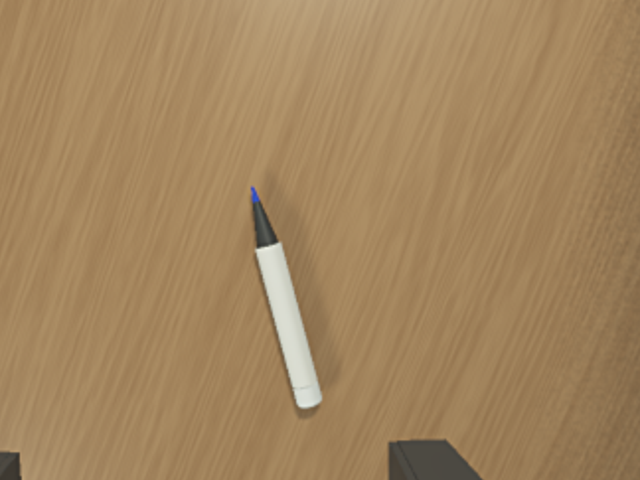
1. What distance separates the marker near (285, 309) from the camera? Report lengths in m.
The depth is 0.294 meters.
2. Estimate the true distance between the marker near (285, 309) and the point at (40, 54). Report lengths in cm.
Just about 14.7 centimeters.
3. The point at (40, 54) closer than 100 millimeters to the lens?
No
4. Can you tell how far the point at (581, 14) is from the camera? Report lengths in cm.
The depth is 29.9 centimeters.
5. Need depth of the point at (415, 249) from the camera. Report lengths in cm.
30.6 centimeters or so.
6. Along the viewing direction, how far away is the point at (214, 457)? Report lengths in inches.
Estimated at 12.2 inches.
